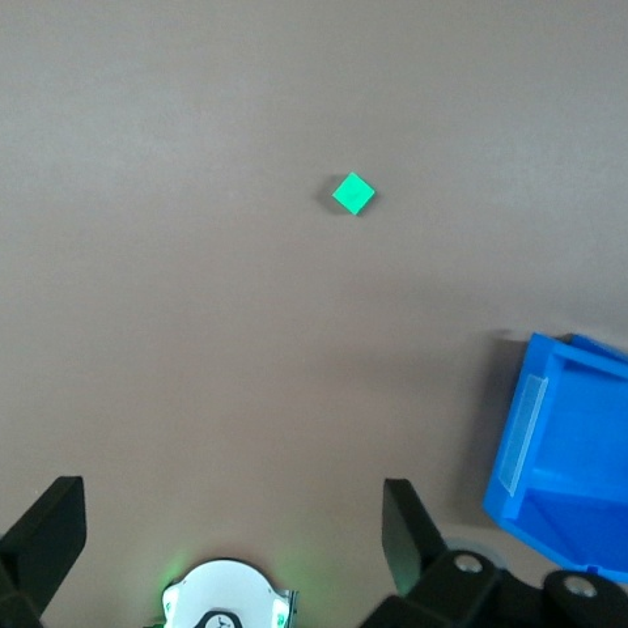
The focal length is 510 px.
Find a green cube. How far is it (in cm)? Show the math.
Pixel: (355, 192)
Edges: (343, 206), (364, 181)
Apparent span = √((364 - 343)² + (206 - 181)²) = 33 px
Actual span ≈ 3.8 cm
Distance from the camera = focal length · actual span / apparent span = 510 · 3.8 / 33 = 58.7 cm
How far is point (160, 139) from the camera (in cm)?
62.3
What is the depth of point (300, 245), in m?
0.641
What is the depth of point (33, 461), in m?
0.730
